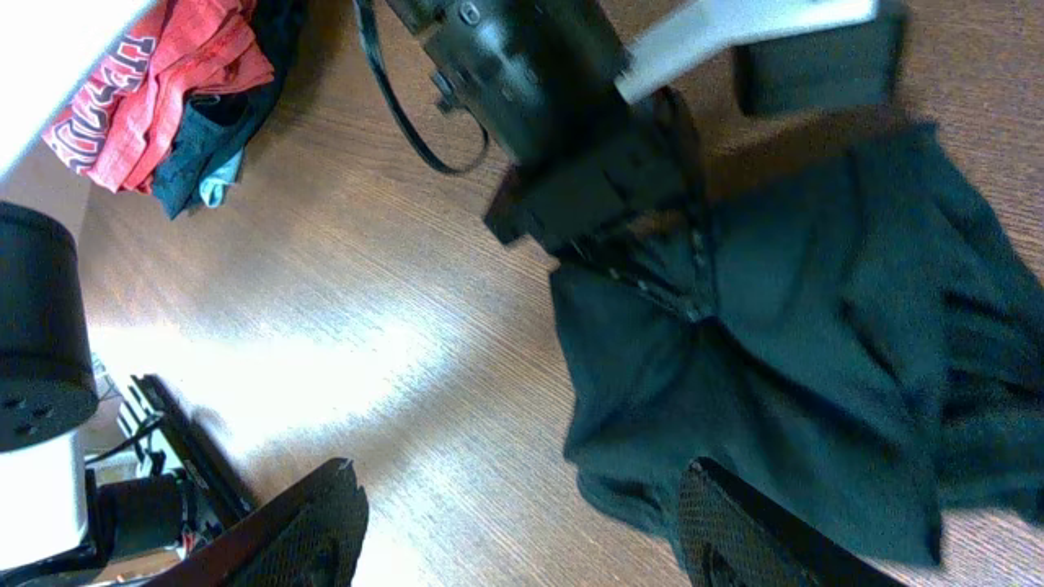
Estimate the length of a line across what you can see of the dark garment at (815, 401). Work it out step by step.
True size ≈ 14.5 cm
Edges: (739, 201), (874, 555)
Size in pixels = sqrt((874 - 739)^2 + (555 - 201)^2) = 379 px
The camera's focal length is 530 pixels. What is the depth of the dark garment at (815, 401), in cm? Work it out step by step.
Depth = focal length * true size / size in pixels = 530 * 14.5 / 379 = 20.3 cm
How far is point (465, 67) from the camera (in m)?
0.163
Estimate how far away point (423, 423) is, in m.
0.349
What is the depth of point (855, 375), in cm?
19.9
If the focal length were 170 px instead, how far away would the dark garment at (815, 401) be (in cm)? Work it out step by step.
Depth = focal length * true size / size in pixels = 170 * 14.5 / 379 = 6.5 cm
